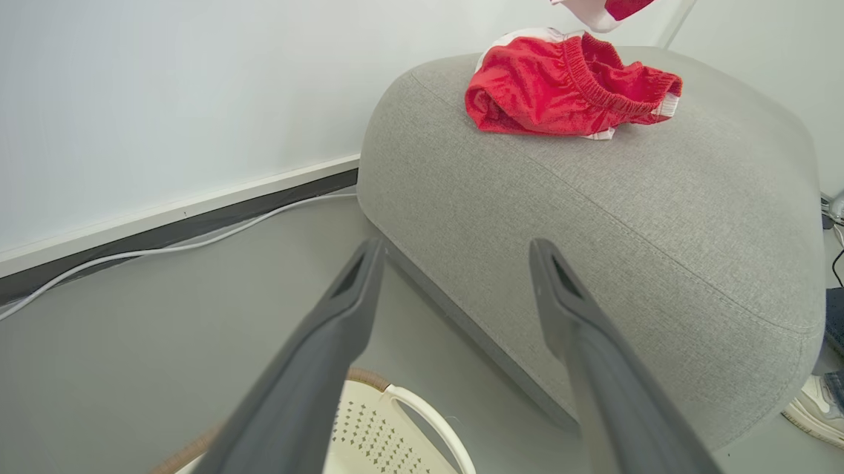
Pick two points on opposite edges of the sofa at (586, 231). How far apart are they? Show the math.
Actual span ≈ 50.8 cm
Opposite edges: (356, 192), (824, 273)
Span in pixels = sqrt((824 - 356)^2 + (273 - 192)^2) = 475 px
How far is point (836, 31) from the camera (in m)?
1.04
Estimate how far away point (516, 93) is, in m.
0.33
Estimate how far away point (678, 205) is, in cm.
31.7
